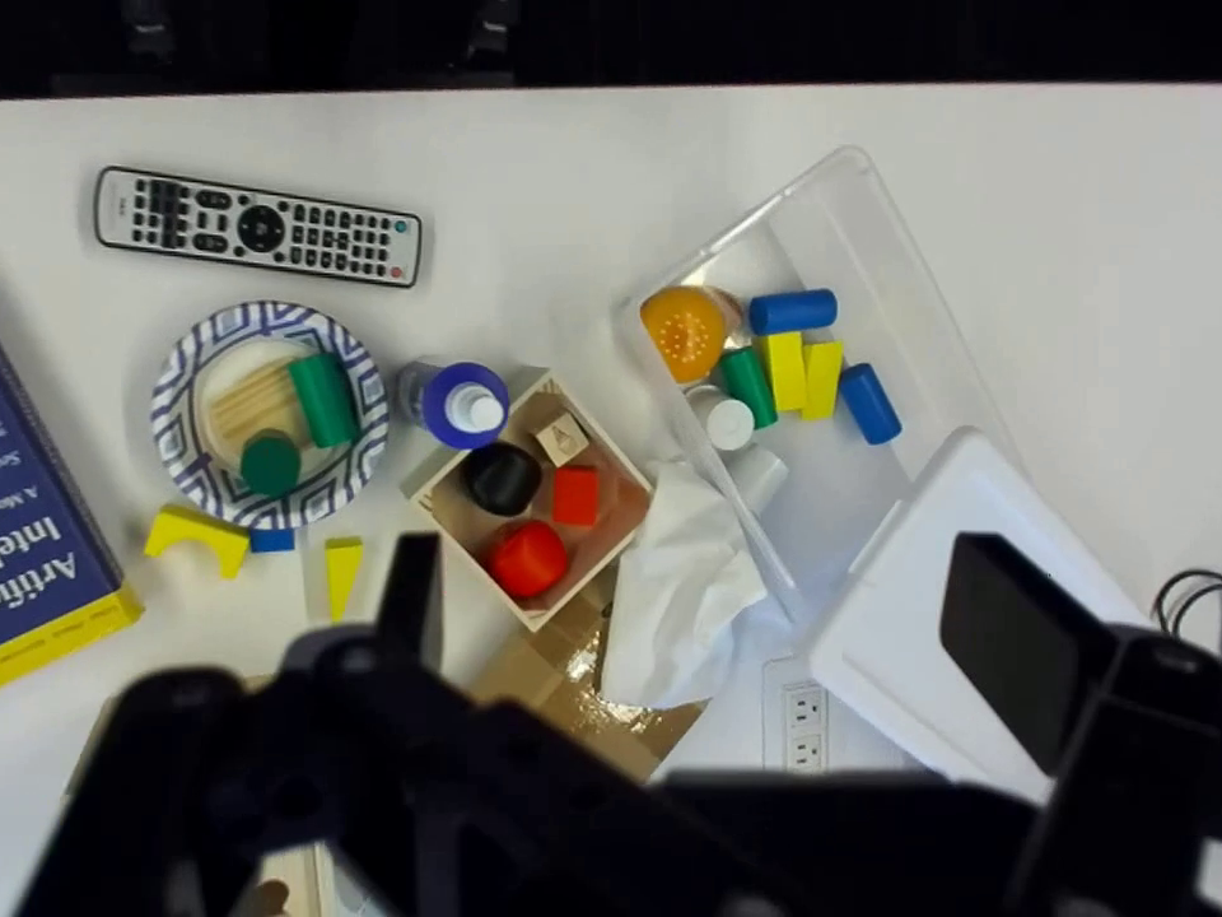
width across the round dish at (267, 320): 15 cm
